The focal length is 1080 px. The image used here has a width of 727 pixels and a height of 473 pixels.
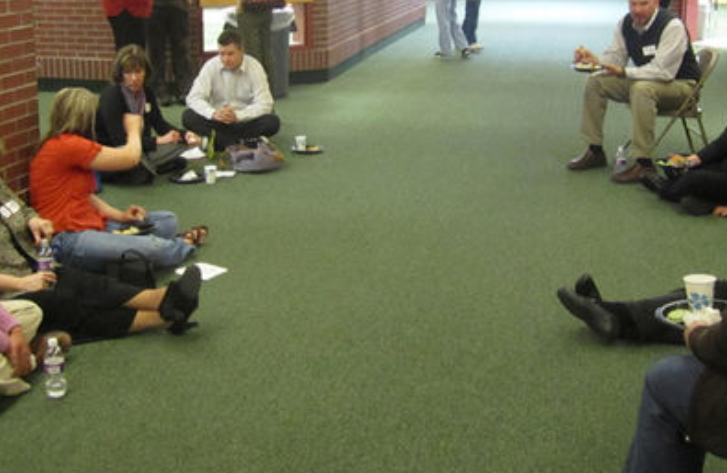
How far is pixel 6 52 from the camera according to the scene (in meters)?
5.06

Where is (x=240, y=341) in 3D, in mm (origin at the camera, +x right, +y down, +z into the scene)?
(-503, 427, 4405)

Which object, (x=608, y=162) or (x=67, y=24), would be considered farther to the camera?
(x=67, y=24)

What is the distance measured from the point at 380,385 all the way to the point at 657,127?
5.89 metres

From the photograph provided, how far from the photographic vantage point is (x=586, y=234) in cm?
599

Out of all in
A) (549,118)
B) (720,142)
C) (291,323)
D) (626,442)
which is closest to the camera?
(626,442)

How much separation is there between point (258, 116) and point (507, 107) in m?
3.21

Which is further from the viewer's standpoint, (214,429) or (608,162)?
(608,162)

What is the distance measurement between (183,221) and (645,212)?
8.99 feet

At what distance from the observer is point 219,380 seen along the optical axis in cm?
403

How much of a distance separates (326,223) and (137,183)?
1607 mm

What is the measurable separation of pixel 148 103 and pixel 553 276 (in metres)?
3.16

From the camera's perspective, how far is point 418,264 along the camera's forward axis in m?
5.43

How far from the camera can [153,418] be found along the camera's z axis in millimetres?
3710

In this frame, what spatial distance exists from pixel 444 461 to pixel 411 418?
317mm

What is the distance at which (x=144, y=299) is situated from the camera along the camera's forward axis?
4.47 meters

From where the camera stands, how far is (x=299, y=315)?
4706mm

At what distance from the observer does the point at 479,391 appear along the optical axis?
3.94 metres

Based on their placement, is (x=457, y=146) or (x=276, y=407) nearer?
(x=276, y=407)

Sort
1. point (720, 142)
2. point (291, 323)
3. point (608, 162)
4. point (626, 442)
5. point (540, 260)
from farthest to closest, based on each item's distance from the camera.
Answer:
point (608, 162) > point (720, 142) > point (540, 260) > point (291, 323) > point (626, 442)

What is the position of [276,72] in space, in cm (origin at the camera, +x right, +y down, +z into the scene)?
(-84, -160, 1048)

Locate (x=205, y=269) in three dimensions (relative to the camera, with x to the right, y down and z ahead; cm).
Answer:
(-77, 16, 527)

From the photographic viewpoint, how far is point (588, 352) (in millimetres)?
4291
